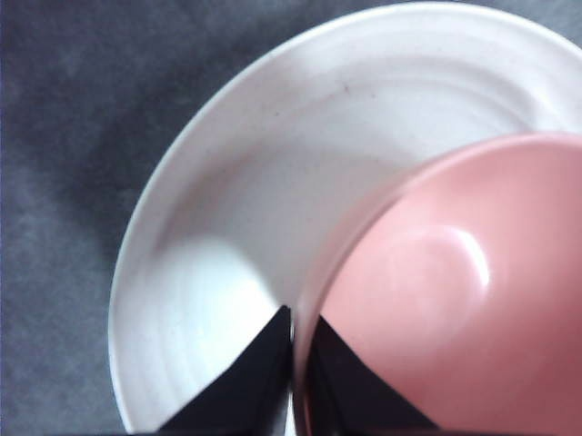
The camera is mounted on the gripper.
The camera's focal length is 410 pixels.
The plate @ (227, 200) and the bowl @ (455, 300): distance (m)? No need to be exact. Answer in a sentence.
The vector from the plate @ (227, 200) to the bowl @ (455, 300) has a length of 0.10m.
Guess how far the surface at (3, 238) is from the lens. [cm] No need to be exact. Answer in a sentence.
The estimated depth of the surface at (3, 238) from the camera is 14cm.
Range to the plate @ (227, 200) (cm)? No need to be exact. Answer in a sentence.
The z-distance from the camera to the plate @ (227, 200) is 15cm.
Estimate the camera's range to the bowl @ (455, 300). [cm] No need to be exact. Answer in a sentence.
The z-distance from the camera to the bowl @ (455, 300) is 16cm.
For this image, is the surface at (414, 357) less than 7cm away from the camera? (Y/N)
N
